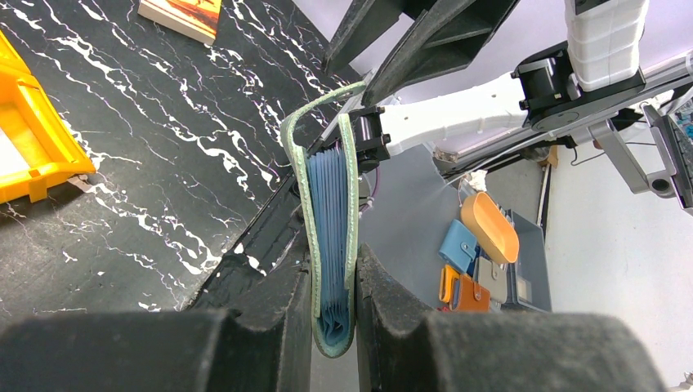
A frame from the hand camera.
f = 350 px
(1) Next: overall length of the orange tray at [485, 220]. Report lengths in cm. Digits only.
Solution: 19.9
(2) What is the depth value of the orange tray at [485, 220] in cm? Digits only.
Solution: 82.6
